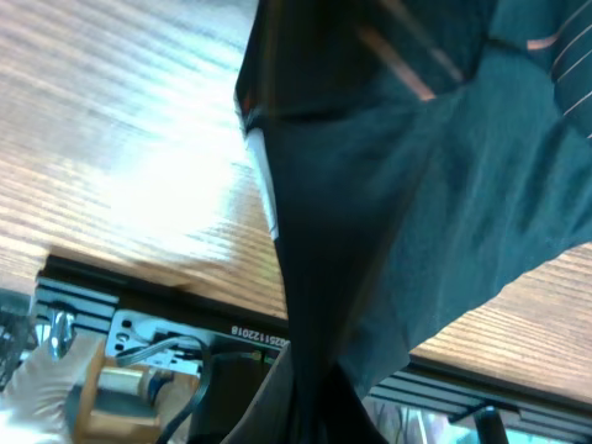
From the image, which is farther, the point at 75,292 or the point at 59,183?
the point at 75,292

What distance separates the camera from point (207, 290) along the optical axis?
29.1 cm

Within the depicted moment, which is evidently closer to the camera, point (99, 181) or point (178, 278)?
point (99, 181)

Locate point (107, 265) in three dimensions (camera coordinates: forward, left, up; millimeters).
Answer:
(275, 127, -30)

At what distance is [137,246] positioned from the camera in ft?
0.856

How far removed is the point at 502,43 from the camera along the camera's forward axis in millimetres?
170

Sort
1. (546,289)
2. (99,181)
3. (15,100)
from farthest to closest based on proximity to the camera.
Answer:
(546,289)
(99,181)
(15,100)

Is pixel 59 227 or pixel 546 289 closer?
pixel 59 227

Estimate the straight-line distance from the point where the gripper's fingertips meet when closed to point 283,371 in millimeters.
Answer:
21

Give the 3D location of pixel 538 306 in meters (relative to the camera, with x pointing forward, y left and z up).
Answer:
(0.289, -0.180, -0.063)

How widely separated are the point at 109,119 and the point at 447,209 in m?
0.184

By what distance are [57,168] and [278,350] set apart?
0.602 ft

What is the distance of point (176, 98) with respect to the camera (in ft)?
0.616

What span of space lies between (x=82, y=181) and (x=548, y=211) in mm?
264

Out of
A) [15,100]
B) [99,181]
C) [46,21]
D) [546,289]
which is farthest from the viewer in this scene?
[546,289]

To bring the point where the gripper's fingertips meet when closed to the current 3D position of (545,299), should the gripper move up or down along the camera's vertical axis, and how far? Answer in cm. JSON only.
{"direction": "down", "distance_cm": 2.2}

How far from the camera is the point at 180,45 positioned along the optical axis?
171 mm

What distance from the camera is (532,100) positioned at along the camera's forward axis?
0.611 feet

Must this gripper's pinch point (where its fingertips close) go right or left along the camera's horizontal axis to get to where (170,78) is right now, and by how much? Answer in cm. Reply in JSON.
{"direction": "left", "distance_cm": 5.8}

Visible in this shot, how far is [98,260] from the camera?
0.272m

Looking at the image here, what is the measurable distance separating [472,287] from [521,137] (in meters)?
0.112

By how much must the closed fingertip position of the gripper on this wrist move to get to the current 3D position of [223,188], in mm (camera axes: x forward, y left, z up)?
(129, 42, 53)

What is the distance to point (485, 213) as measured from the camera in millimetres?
228

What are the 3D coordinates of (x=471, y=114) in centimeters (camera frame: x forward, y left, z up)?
(19.1, -8.5, 5.2)

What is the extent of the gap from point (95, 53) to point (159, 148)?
0.051 m

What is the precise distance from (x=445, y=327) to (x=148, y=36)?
0.280 meters

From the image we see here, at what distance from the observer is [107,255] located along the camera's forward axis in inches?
10.54
